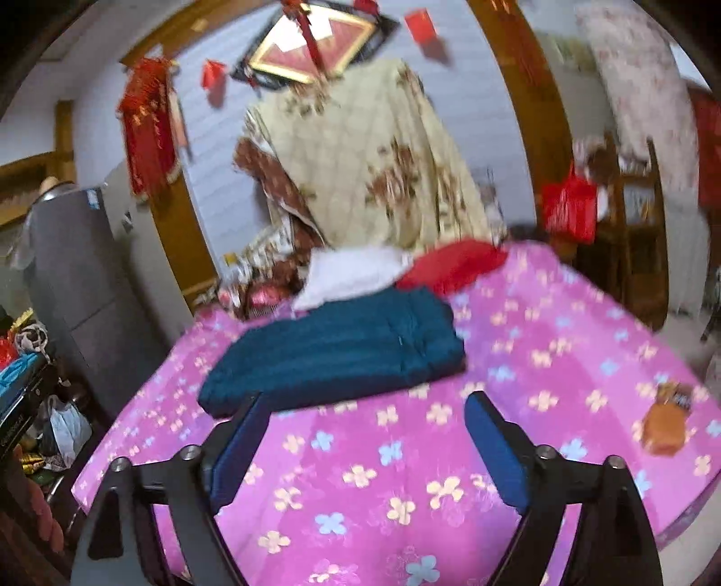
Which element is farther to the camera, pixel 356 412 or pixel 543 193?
pixel 543 193

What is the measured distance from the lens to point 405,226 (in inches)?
44.35

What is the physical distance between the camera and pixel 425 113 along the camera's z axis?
874mm

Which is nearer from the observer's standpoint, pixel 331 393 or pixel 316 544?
pixel 316 544

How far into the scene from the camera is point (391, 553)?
0.746ft

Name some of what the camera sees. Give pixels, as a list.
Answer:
- small orange packet (667, 424)

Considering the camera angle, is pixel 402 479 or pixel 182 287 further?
pixel 182 287

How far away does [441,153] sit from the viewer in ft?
3.024

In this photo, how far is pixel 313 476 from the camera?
0.354m

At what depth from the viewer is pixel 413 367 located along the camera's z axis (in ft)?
1.485

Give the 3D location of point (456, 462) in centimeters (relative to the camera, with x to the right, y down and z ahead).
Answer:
(12.3, 18.6, 31.6)

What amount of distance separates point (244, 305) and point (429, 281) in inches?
31.31

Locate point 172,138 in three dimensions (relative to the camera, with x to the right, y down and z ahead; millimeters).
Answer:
(-1077, -1031, 1039)

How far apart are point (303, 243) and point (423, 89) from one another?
895 mm

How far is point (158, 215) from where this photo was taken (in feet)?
4.116

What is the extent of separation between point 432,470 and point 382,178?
1067 millimetres

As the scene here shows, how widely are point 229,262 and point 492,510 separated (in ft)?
4.910

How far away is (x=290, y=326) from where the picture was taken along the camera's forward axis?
61.2cm
